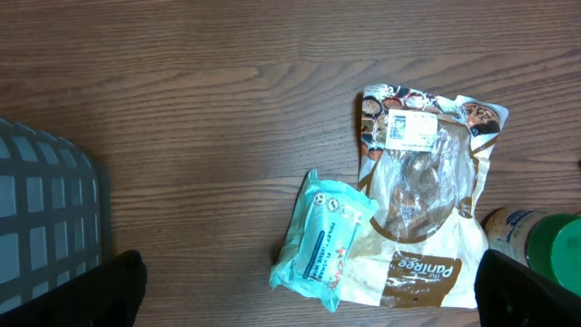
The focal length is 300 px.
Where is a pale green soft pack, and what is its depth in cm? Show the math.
Position in the image: (331, 208)
Opposite edges: (300, 294), (345, 183)
Apparent size = √((345 - 300)² + (294 - 183)²) = 120 px
Actual size ≈ 11.9 cm
Distance = focal length · actual size / apparent size = 300 · 11.9 / 120 = 29.8 cm
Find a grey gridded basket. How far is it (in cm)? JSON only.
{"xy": [51, 246], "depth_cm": 20.2}
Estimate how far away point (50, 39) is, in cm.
31.5
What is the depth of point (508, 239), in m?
0.282
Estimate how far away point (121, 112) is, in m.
0.315
